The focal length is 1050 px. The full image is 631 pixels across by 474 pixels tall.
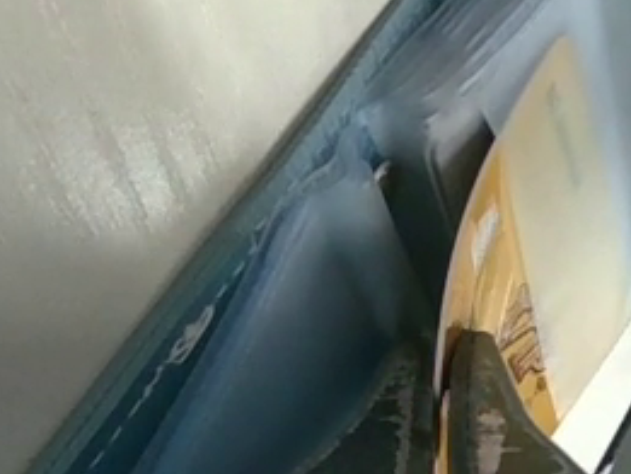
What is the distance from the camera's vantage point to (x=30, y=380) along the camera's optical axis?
0.10 m

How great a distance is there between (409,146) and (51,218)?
0.05m

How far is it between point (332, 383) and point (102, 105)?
5.2 cm

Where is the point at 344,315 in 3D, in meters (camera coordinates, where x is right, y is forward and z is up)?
(0.004, 0.134, -0.010)

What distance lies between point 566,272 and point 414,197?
0.149ft

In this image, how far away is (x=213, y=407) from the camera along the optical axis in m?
0.12

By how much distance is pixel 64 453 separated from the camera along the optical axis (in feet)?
0.36

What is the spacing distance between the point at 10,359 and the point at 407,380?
42mm

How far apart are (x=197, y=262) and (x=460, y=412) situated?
33 mm

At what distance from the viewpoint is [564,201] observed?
160 mm

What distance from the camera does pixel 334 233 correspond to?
0.421 ft

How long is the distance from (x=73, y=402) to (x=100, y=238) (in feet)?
0.06

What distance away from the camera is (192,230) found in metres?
0.11

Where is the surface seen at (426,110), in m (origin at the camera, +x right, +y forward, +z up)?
(0.014, 0.128, 0.016)

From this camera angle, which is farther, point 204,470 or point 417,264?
point 417,264

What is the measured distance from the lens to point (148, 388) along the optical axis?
0.377 feet

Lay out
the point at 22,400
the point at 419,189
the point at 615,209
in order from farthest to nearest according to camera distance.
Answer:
the point at 615,209
the point at 419,189
the point at 22,400

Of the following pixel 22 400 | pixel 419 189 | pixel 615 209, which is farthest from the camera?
pixel 615 209

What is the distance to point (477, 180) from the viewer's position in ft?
0.45

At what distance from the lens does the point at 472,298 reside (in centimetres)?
14.2

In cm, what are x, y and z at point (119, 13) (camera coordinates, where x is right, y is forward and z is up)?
(-1.7, 9.6, 2.0)

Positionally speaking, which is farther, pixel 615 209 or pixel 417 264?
pixel 615 209

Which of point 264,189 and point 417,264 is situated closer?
point 264,189
